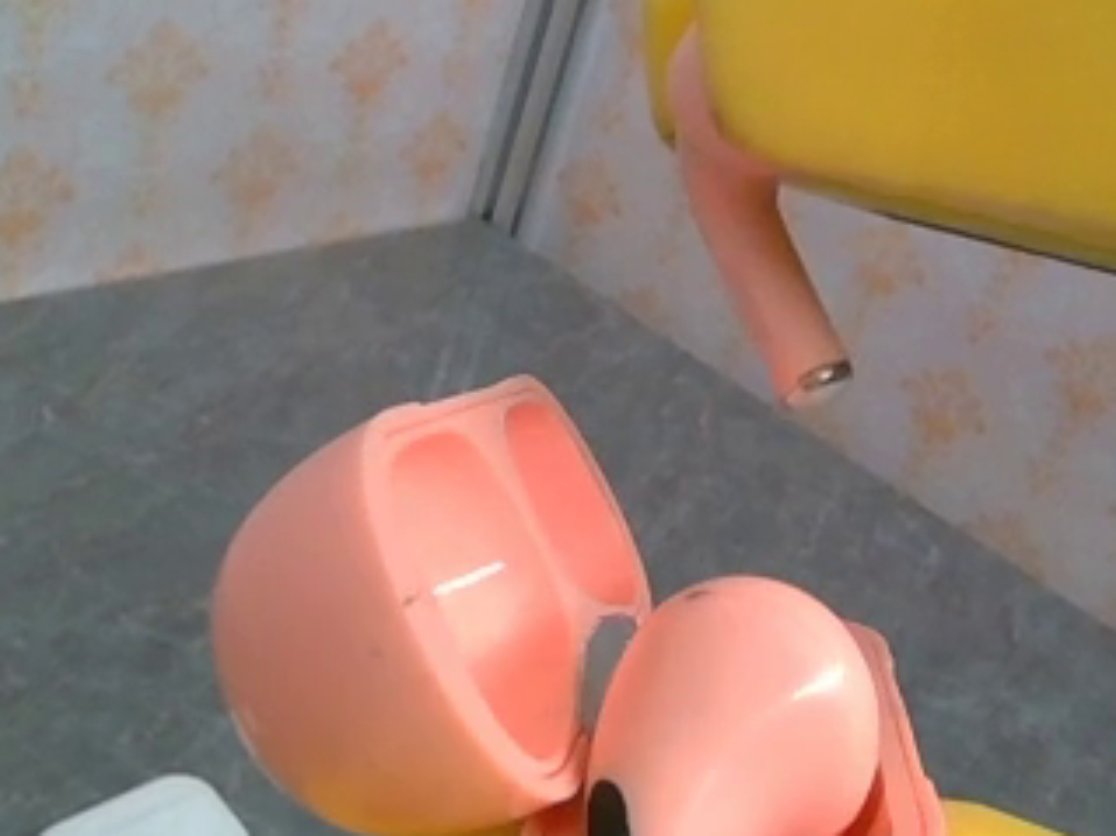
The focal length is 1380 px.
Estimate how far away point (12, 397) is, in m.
0.59
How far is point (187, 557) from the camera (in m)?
0.54
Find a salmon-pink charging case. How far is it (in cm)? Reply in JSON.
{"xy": [414, 592], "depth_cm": 6.2}
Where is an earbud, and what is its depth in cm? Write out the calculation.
Location: (732, 746)
Endpoints: (596, 731), (876, 731)
Apparent size = 876 - 596 = 280 px
True size ~ 1.4 cm
Distance = focal length * true size / apparent size = 1380 * 1.4 / 280 = 6.9 cm
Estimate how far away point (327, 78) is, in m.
0.78
